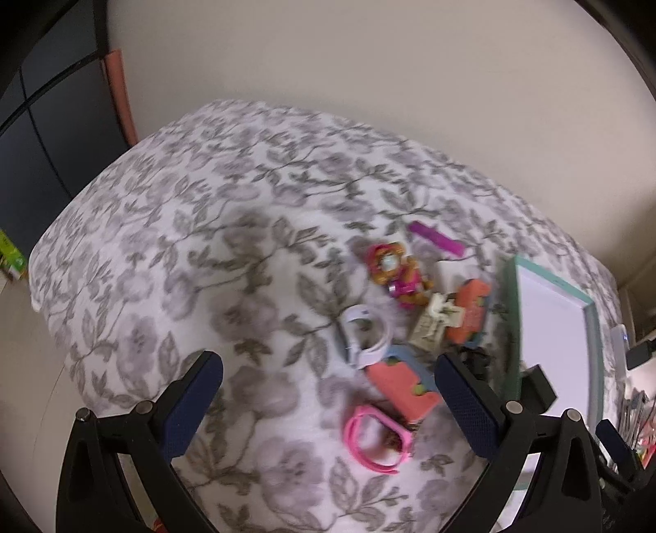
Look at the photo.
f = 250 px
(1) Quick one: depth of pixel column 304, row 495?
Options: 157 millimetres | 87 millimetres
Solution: 157 millimetres
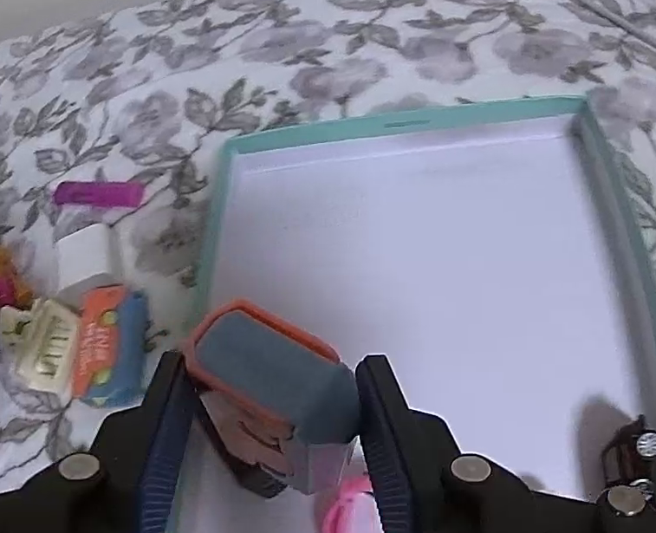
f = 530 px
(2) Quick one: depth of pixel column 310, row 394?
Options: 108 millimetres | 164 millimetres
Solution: 108 millimetres
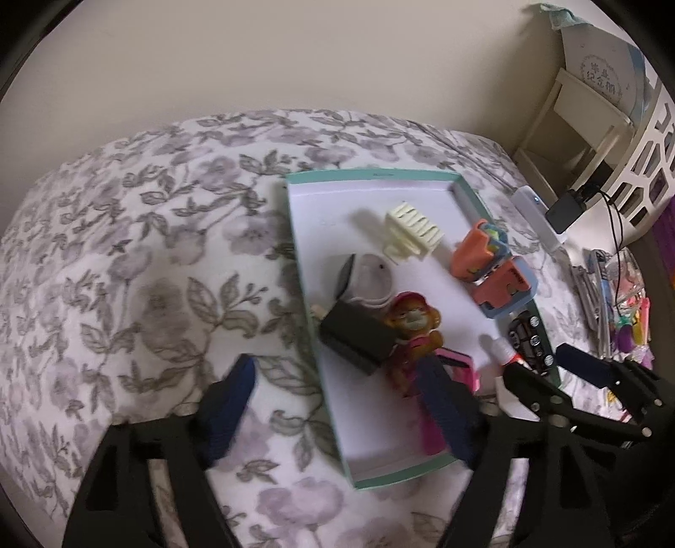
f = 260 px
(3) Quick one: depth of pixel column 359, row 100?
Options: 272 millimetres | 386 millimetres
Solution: 386 millimetres
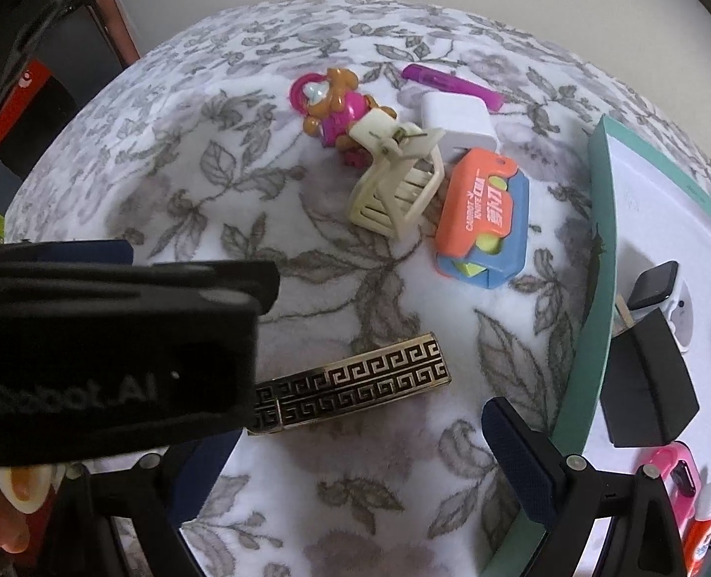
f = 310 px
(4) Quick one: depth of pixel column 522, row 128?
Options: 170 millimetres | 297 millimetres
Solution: 170 millimetres
